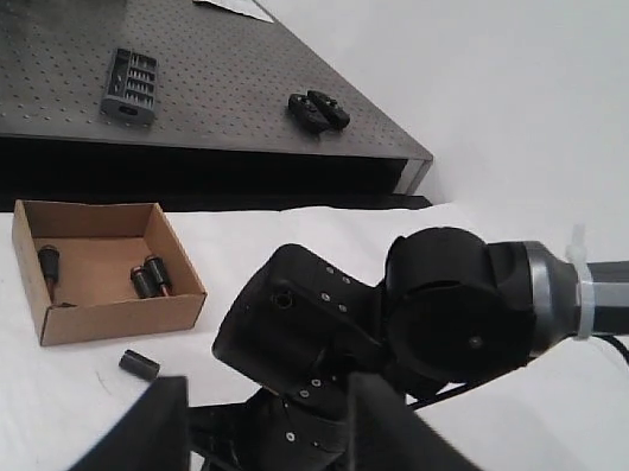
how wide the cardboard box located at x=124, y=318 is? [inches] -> 6.2 in
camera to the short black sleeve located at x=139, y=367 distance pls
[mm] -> 522 mm
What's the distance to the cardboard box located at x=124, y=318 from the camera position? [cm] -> 53.2 cm
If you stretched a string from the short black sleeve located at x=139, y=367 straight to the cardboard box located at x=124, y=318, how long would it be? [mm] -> 46 mm
